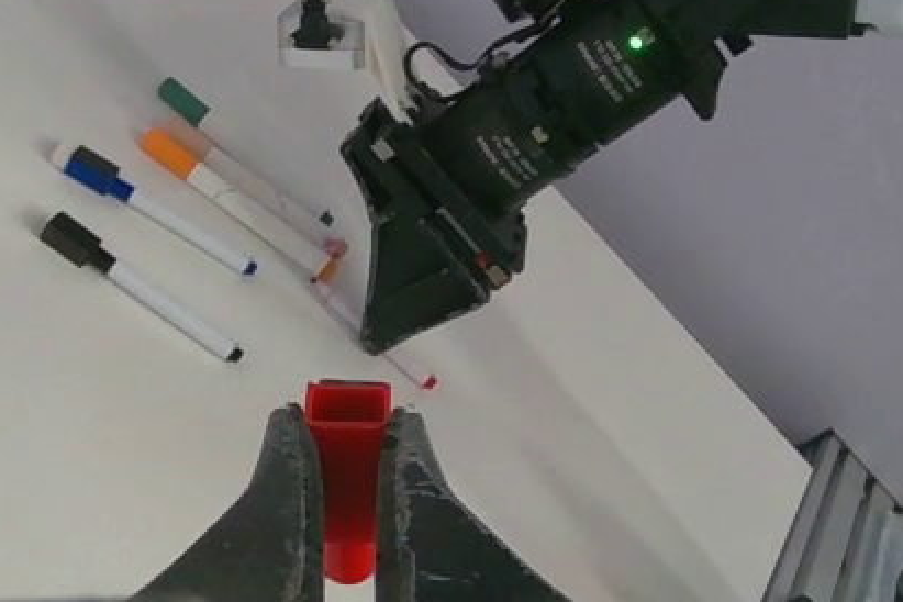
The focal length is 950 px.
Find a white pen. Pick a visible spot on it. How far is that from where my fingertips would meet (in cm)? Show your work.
Where the fingertips would meet: at (357, 436), depth ≈ 14.9 cm
White pen: at (69, 238), depth ≈ 41.6 cm
Ahead = object depth - fingertip depth = 41.6 - 14.9 = 26.7 cm
Right of the fingertips ≈ -13.0 cm
Down from the fingertips ≈ -5.6 cm
Distance = √(ahead² + right² + down²) = √(26.7² + (-13.0)² + (-5.6)²) = 30.2 cm
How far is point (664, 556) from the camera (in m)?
0.53
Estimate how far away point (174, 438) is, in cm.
39.7
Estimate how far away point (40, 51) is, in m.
0.50
